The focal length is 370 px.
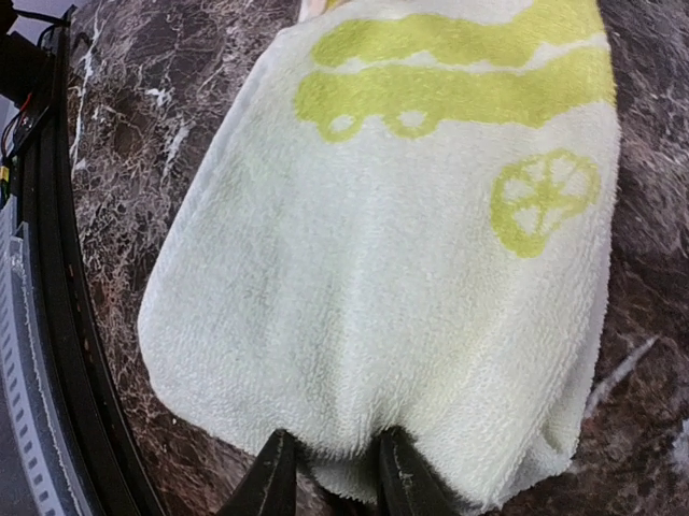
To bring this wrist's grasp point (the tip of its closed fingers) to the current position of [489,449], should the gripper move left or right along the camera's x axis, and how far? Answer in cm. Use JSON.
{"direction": "right", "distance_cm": 3.4}

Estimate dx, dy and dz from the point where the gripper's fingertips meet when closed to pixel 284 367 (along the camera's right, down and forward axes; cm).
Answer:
(-1.4, -2.3, 0.2)

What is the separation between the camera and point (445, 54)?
3.99 inches

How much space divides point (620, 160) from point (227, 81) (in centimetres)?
16.8

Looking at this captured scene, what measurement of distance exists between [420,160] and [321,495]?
0.10m

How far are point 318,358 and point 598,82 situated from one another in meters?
0.11

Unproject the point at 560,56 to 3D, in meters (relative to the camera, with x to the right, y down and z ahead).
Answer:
(0.069, -0.062, 0.087)

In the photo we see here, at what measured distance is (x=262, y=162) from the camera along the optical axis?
11.2 cm

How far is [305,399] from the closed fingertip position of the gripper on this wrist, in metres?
0.02

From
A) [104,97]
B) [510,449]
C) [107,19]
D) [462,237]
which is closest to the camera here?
[510,449]

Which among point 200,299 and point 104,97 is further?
point 104,97

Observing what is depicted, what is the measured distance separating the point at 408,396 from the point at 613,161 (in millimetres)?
81

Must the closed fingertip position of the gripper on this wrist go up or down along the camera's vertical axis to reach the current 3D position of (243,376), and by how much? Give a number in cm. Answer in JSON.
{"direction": "up", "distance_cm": 1.9}

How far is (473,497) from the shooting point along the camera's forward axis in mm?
68

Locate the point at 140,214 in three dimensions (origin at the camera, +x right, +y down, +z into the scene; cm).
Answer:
(-9.1, -2.1, 15.7)

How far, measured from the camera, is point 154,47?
0.20 meters

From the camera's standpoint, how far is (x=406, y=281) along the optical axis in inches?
3.58

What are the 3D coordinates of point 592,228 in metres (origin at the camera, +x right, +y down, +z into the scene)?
(0.063, -0.007, 0.075)

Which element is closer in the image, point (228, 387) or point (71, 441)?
point (228, 387)

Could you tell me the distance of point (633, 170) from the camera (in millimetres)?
89

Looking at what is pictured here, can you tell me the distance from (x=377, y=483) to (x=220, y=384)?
5.2cm

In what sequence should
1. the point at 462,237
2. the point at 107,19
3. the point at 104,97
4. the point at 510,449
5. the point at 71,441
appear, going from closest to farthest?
the point at 510,449 < the point at 462,237 < the point at 71,441 < the point at 104,97 < the point at 107,19

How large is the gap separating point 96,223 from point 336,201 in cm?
14.5

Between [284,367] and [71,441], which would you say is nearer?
[284,367]

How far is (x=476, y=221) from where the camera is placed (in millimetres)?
88

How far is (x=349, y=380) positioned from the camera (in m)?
0.09

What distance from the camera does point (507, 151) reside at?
8.9cm
